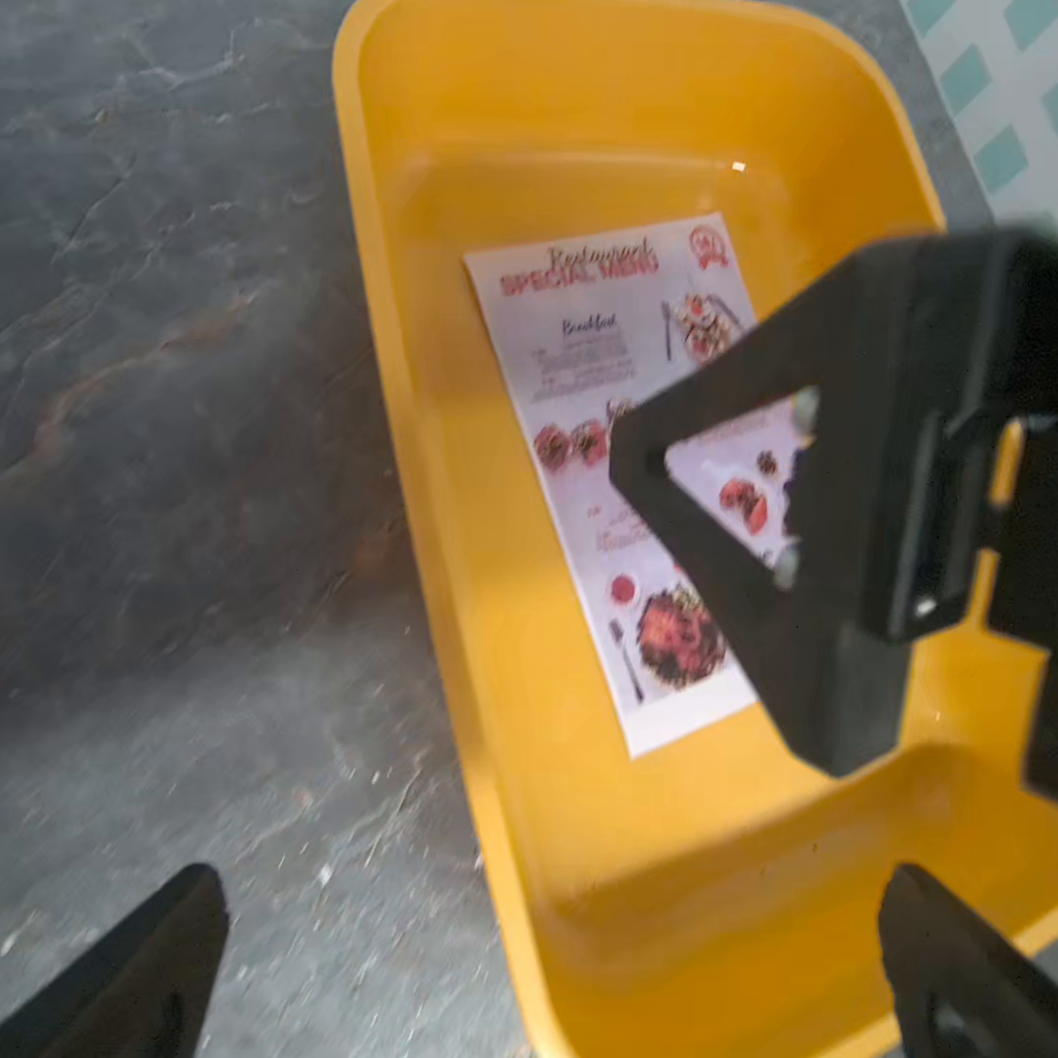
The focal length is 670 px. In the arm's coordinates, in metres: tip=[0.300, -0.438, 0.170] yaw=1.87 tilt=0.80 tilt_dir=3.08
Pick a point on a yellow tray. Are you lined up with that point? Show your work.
Yellow tray: at (546, 106)
Where the gripper would land if lowered straight down: (394, 797)
Offset right in the picture: about 0.043 m
Offset up in the picture: about 0.263 m
Picture right, in the arm's axes = (cos(yaw), sin(yaw)) = (cos(1.87), sin(1.87)) = (-0.295, 0.956)
Picture up, in the arm's axes = (-sin(yaw), cos(yaw)) = (-0.956, -0.295)
Move = offset right * picture right + offset up * picture up = 0.043 * (-0.295, 0.956) + 0.263 * (-0.956, -0.295) = (-0.264, -0.036) m
Target = tip + move = (0.300, -0.438) + (-0.264, -0.036) = (0.036, -0.474) m
Distance to move = sqrt((-0.264)^2 + (-0.036)^2) = 0.266 m
Lined up (within 0.02 m)? 0.266 >= 0.02, so no
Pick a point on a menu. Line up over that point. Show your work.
Menu: at (612, 313)
Where the gripper would land if lowered straight down: (394, 797)
Offset right in the picture: about 0.085 m
Offset up in the picture: about 0.192 m
Picture right, in the arm's axes = (cos(yaw), sin(yaw)) = (cos(1.87), sin(1.87)) = (-0.295, 0.956)
Picture up, in the arm's axes = (-sin(yaw), cos(yaw)) = (-0.956, -0.295)
Move = offset right * picture right + offset up * picture up = 0.085 * (-0.295, 0.956) + 0.192 * (-0.956, -0.295) = (-0.209, 0.025) m
Target = tip + move = (0.300, -0.438) + (-0.209, 0.025) = (0.091, -0.413) m
Distance to move = sqrt((-0.209)^2 + 0.025^2) = 0.210 m
Lined up before the move (within 0.02 m)? 0.210 >= 0.02, so no
